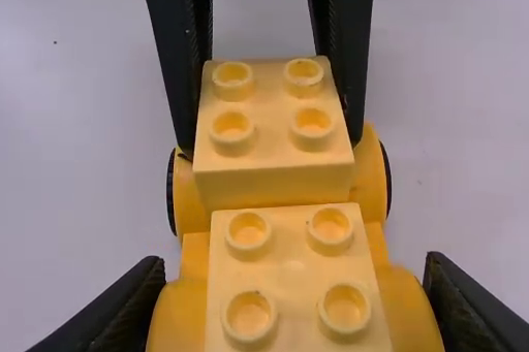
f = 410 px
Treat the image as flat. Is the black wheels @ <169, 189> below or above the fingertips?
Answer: above
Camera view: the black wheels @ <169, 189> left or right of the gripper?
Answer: left
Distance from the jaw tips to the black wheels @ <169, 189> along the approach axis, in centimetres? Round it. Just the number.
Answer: 2
